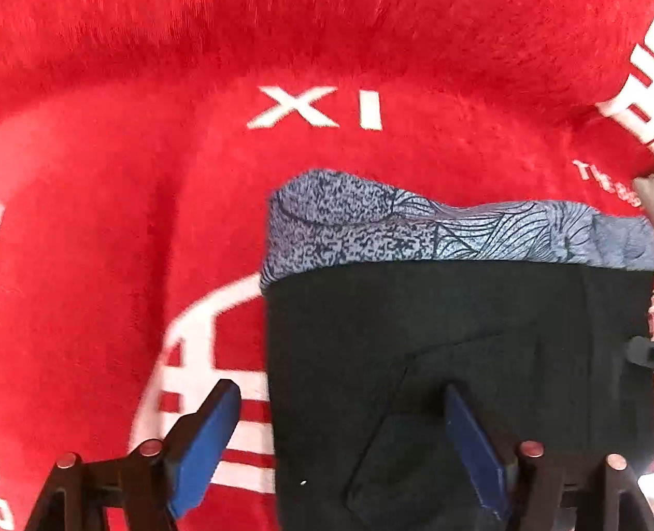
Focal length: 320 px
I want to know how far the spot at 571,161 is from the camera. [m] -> 0.275 m
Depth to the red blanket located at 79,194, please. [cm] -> 18.0 cm
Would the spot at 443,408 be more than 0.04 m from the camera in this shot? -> yes
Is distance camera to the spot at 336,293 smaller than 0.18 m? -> yes
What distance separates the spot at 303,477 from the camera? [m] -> 0.091 m
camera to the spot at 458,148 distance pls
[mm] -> 239 mm
